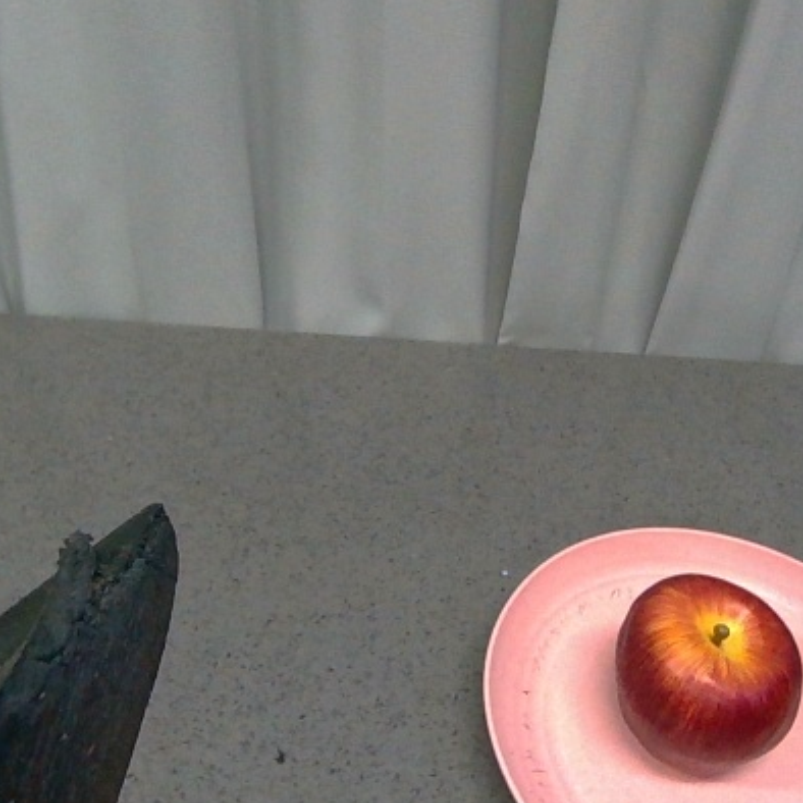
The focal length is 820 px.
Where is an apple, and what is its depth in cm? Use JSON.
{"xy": [708, 659], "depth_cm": 34.0}
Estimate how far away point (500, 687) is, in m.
0.39
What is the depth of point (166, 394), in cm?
60.8
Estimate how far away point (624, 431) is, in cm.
60.3
